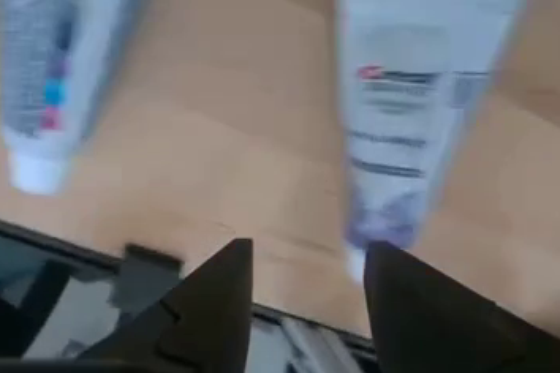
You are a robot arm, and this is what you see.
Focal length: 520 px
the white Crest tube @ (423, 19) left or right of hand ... right
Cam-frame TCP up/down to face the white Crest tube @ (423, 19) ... up
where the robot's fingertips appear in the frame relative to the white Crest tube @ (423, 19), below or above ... below
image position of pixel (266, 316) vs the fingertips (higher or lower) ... lower
